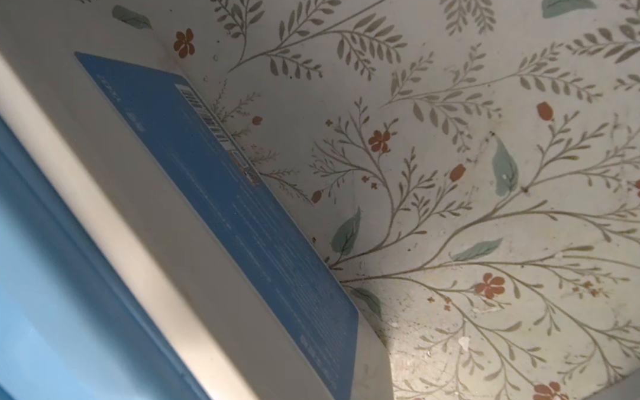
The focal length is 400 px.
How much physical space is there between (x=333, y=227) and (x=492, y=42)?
13.0 cm

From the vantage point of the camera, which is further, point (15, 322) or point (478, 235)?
point (478, 235)

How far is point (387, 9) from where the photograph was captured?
9.43 inches

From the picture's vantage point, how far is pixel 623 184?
236 mm

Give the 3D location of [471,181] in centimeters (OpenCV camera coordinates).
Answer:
(8.6, -0.9, 24.9)

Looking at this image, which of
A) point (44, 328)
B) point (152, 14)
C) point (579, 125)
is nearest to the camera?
point (44, 328)

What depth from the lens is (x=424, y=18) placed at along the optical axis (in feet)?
0.78

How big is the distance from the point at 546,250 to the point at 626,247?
0.04 meters

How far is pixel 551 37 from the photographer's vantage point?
0.753 ft

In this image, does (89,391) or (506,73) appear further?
(506,73)

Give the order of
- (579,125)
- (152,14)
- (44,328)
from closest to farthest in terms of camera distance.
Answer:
(44,328)
(579,125)
(152,14)

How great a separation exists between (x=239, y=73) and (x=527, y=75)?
0.17m

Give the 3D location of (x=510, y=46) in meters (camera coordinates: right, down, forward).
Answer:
(0.097, -0.074, 0.233)

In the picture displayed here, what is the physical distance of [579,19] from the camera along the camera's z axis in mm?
226

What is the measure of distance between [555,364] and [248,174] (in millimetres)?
217

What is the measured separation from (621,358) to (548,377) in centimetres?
3.8

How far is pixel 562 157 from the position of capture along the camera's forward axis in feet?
0.78

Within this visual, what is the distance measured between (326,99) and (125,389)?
0.20 metres

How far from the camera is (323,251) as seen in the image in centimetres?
27.4

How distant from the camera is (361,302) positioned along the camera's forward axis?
276 mm

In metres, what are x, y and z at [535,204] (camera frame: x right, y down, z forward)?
(0.119, 0.004, 0.245)

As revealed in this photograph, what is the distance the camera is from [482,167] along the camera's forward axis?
24.6 centimetres
